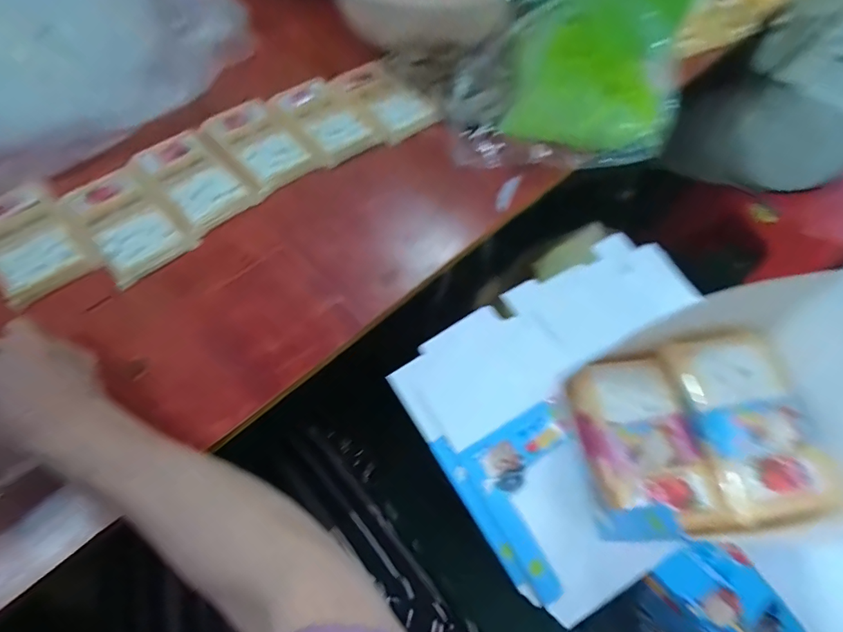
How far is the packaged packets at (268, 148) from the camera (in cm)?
51.7
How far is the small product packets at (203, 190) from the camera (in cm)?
49.2
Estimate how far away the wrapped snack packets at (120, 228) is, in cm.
45.3
